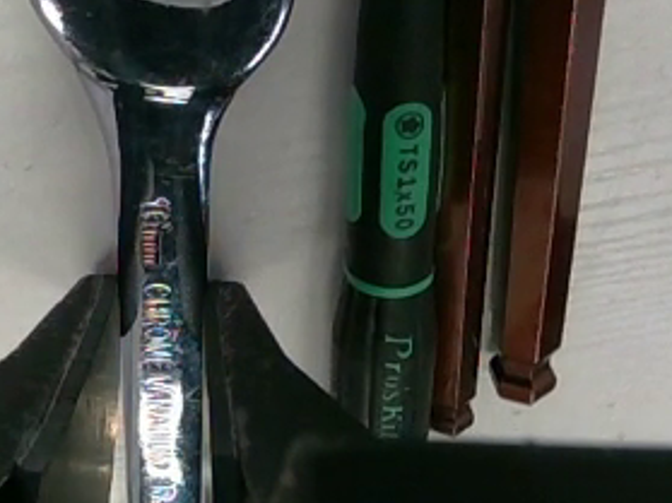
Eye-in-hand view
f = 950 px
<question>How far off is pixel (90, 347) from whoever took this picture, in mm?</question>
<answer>approximately 110 mm</answer>
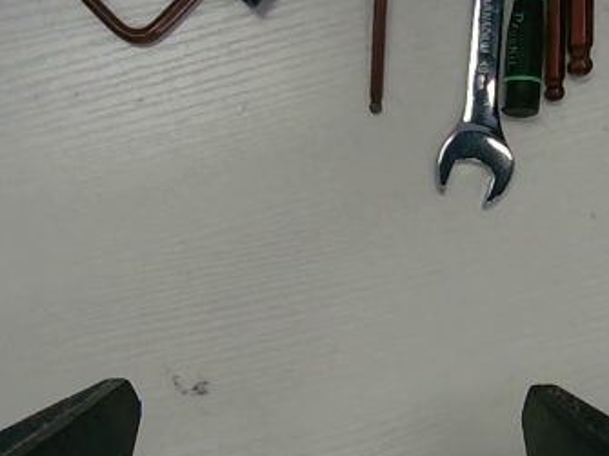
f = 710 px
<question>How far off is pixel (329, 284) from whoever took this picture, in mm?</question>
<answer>approximately 319 mm</answer>
